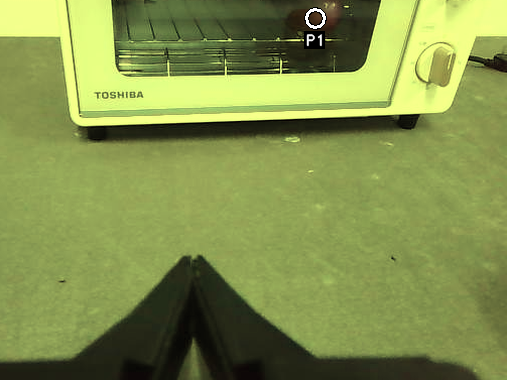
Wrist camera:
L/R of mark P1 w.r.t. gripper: right
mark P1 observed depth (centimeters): 38.3
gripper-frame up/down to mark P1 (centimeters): up 6.2
